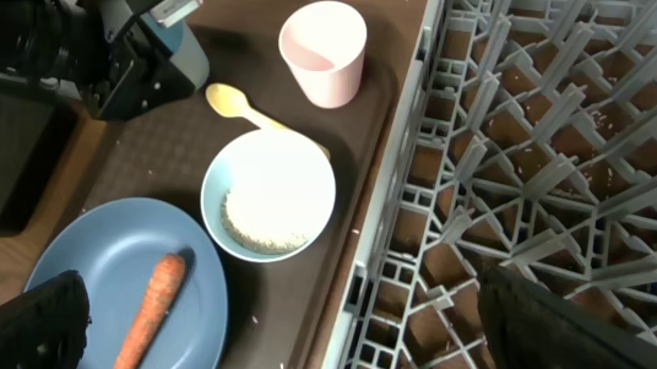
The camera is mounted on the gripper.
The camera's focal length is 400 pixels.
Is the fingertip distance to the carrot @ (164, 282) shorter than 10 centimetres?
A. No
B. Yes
A

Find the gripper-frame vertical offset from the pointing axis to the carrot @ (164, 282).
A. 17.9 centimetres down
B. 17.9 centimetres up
A

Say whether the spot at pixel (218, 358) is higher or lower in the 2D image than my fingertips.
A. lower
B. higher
A

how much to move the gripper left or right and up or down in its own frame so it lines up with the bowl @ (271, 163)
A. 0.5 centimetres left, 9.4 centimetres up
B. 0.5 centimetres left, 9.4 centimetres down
B

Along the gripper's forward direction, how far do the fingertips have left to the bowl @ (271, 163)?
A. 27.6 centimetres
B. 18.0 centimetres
A

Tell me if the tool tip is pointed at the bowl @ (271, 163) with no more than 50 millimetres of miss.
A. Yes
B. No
B

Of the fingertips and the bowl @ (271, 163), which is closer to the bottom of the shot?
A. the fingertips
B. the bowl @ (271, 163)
A

